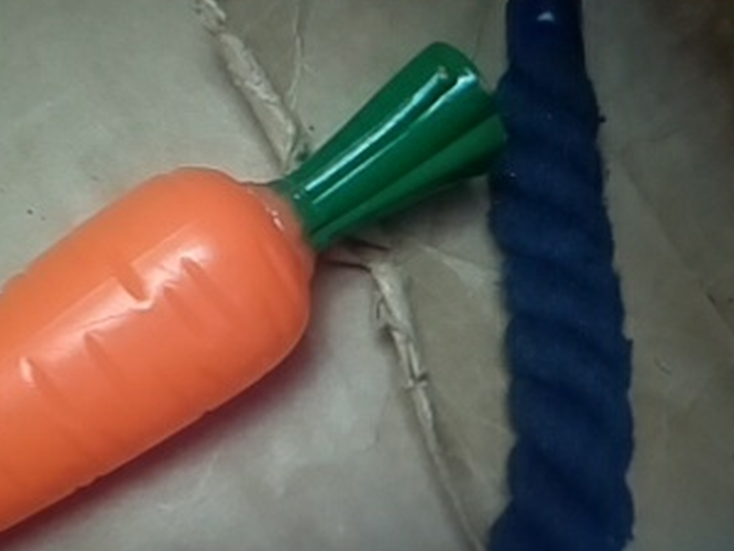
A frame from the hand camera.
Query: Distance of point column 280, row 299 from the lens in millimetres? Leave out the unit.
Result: 105
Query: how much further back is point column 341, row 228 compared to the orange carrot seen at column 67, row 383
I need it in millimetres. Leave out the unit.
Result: 20
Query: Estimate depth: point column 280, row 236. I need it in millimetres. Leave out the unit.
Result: 107
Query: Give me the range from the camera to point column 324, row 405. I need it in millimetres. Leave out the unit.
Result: 123
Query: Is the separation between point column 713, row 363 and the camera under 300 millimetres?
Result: Yes
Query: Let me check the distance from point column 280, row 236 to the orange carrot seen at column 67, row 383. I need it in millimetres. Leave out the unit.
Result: 33
